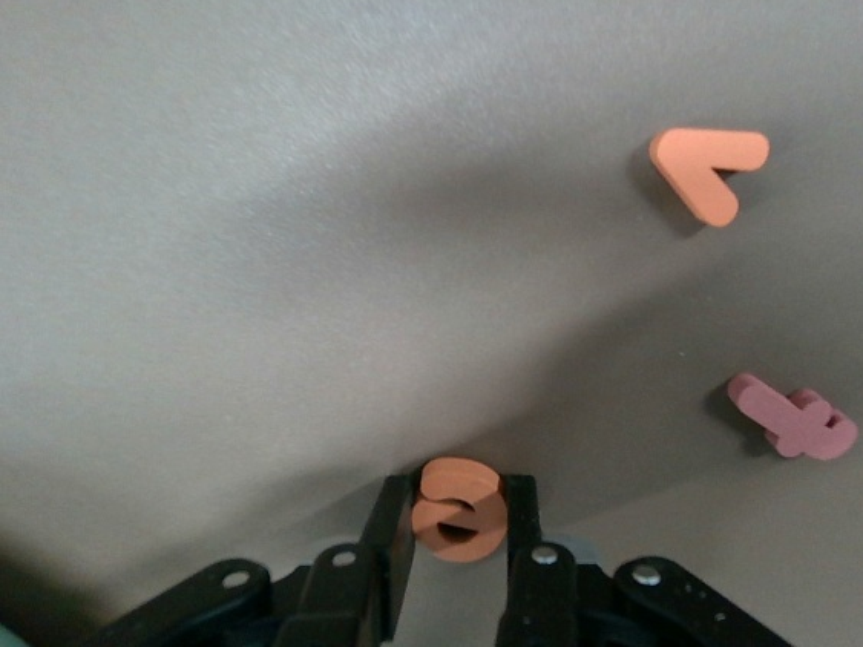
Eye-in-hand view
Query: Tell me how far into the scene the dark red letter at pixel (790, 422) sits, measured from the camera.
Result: 15.0 cm.
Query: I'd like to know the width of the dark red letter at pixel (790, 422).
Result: 1.7 cm.
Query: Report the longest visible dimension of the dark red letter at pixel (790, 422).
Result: 3.4 cm.
